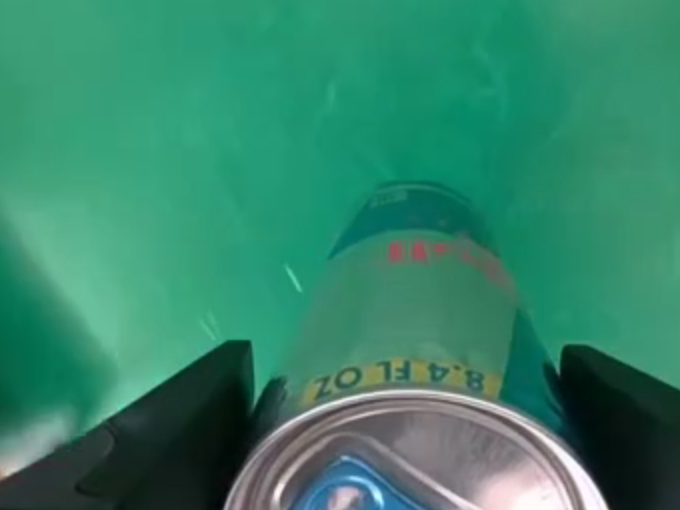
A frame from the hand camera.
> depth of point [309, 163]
236 millimeters
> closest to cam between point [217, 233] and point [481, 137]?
point [481, 137]
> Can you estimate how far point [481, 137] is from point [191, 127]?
105 millimeters
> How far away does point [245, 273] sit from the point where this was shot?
260 millimeters
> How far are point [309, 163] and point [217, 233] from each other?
49 millimeters
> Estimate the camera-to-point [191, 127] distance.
241 millimeters
